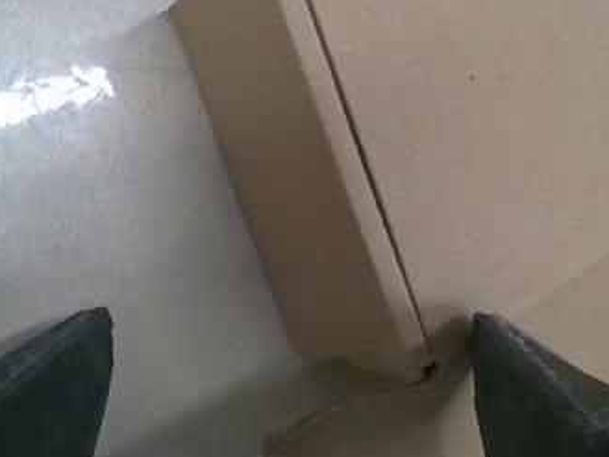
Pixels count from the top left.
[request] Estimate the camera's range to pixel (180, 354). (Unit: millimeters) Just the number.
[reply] 173
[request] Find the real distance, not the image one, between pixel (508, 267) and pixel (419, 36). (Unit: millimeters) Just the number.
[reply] 53
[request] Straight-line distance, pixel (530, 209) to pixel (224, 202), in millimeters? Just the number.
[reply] 73
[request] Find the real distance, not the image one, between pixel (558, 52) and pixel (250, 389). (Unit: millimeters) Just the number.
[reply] 110
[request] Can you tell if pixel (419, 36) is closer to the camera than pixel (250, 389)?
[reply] yes
